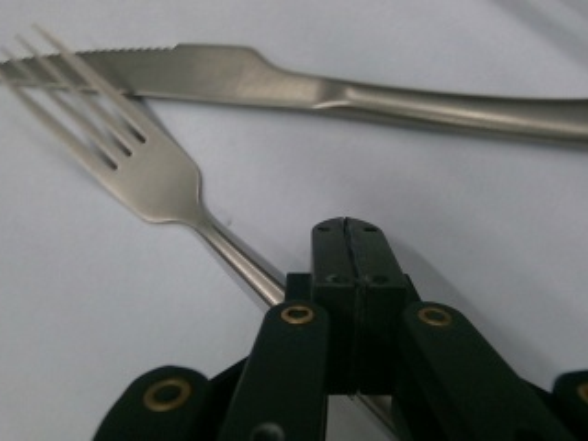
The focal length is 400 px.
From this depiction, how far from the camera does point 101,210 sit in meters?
0.120

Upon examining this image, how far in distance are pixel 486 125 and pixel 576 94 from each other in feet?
0.099

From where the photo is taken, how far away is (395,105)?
0.385 ft

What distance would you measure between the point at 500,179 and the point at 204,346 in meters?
0.094

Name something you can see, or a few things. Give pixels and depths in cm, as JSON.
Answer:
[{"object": "knife", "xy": [370, 90], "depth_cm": 11.9}, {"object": "fork", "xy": [135, 157], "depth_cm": 12.3}]

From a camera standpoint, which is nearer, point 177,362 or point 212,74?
point 177,362

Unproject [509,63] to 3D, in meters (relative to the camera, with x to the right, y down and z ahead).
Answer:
(0.067, -0.049, 0.122)

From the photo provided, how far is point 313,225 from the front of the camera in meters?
0.114

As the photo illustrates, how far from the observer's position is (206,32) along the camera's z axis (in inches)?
5.24

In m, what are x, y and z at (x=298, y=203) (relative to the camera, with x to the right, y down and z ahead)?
(0.001, -0.005, 0.116)

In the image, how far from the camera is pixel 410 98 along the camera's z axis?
0.118 metres

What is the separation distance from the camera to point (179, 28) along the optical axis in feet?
0.441

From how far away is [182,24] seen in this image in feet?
0.441

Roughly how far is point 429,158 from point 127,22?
11.0 cm

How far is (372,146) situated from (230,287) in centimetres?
5.8

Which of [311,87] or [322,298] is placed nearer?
[322,298]

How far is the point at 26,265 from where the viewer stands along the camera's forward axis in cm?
11.8

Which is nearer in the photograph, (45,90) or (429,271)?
(429,271)
